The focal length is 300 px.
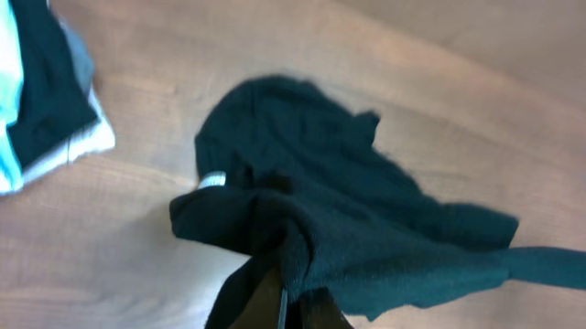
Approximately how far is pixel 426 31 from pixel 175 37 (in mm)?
457

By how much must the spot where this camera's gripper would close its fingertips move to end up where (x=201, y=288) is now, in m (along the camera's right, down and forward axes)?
(-0.122, 0.130, 0.299)

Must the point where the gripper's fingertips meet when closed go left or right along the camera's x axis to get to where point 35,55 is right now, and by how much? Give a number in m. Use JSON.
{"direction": "left", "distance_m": 0.248}

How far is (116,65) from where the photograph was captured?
0.41 meters

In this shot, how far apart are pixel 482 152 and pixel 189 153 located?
1.811 feet

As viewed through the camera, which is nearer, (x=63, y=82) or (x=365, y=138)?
(x=63, y=82)

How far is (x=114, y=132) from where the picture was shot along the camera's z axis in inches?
15.42

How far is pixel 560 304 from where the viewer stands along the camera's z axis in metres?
0.59

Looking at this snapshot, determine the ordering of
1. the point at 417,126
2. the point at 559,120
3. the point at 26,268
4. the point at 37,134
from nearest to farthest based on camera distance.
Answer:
the point at 37,134
the point at 26,268
the point at 417,126
the point at 559,120

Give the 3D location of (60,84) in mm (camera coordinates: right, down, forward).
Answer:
(-229, -80, 289)

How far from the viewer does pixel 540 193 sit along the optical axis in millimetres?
620

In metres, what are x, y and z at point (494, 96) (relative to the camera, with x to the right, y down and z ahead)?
(0.427, -0.147, 0.626)

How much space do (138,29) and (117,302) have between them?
1.214ft

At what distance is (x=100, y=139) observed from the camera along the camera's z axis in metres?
0.37

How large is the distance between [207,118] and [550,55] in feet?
2.14

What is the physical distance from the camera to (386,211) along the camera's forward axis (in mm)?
479

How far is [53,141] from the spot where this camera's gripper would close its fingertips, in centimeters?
31.4

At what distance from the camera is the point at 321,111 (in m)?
0.48

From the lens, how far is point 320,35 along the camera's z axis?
0.52 metres

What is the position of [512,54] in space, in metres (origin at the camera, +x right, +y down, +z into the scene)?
(0.435, -0.222, 0.586)

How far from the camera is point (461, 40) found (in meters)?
0.58

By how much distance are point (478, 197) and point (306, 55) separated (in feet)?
1.38

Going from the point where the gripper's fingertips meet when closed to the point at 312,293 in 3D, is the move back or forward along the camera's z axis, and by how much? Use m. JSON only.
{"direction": "back", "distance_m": 0.028}

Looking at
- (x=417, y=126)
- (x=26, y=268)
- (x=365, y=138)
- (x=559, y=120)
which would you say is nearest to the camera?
(x=26, y=268)

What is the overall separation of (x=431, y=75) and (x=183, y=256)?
21.48 inches

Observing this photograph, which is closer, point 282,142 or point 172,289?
point 172,289

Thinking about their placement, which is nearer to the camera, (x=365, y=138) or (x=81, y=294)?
(x=81, y=294)
